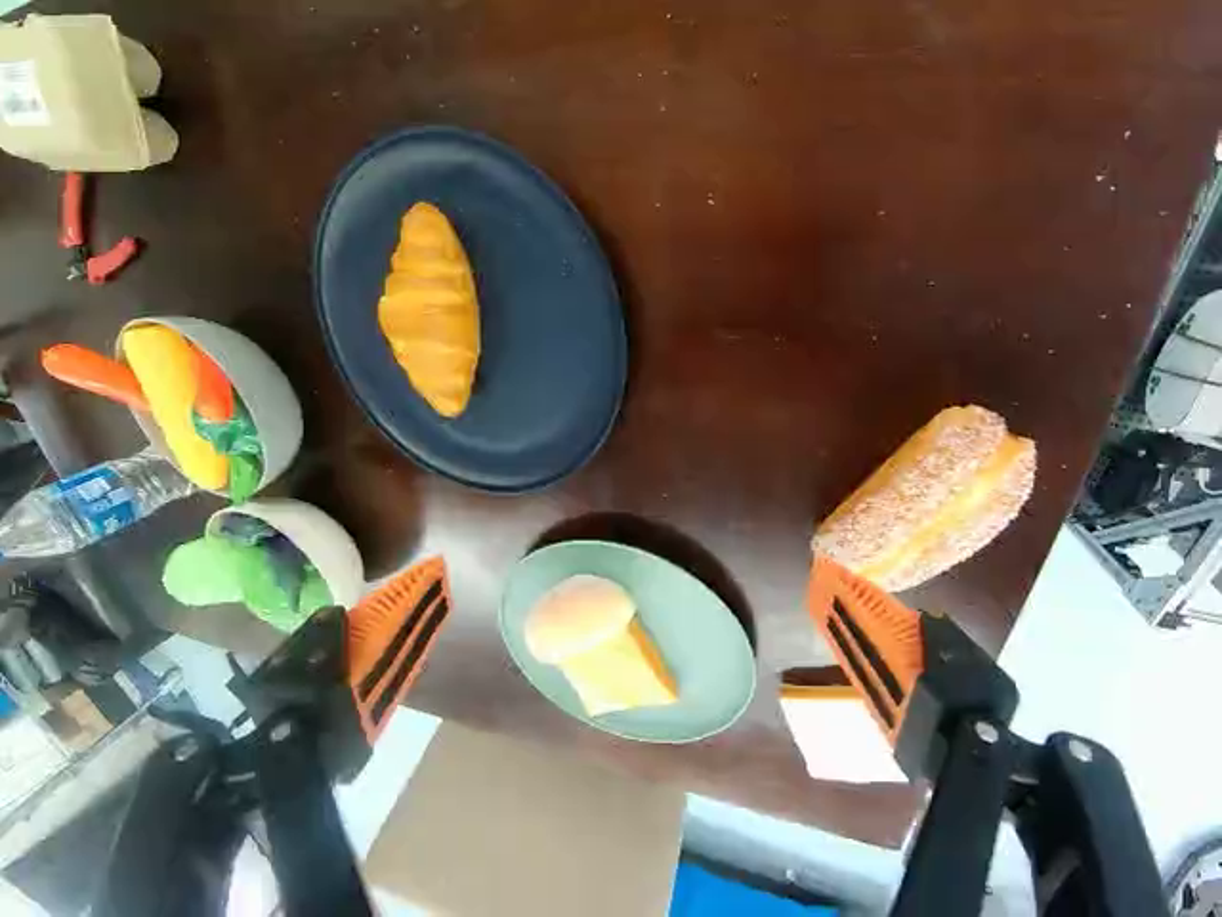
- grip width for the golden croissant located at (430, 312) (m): 0.066
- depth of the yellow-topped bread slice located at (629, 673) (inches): 16.7
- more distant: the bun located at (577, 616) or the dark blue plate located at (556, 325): bun
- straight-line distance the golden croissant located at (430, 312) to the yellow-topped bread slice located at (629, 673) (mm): 342
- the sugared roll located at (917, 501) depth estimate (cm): 24.8
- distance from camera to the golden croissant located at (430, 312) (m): 0.300
